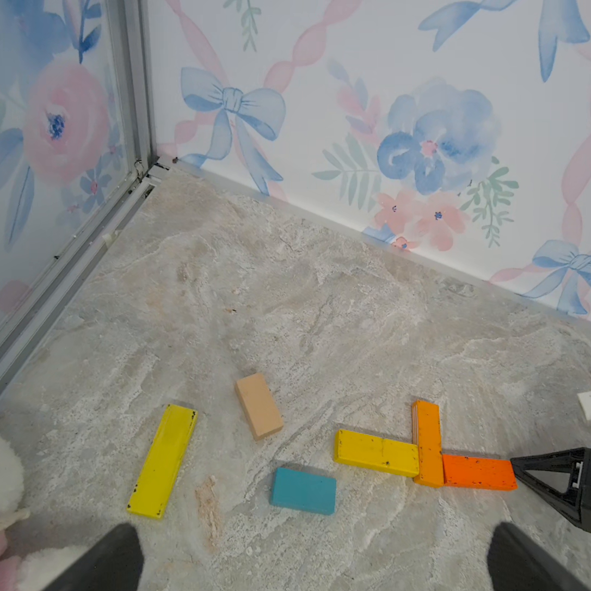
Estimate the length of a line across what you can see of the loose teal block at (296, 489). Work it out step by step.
Real size ~ 5.9 cm
Opposite edges: (273, 485), (335, 497)
Size in the image = sqrt((335 - 273)**2 + (497 - 485)**2) = 63 px
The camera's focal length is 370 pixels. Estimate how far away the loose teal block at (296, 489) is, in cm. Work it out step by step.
Depth = focal length * real size / size in the image = 370 * 5.9 / 63 = 34.7 cm
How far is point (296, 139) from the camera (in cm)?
51.2
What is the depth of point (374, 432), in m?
0.401
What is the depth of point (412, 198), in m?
0.542
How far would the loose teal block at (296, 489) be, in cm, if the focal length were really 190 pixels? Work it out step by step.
Depth = focal length * real size / size in the image = 190 * 5.9 / 63 = 17.8 cm
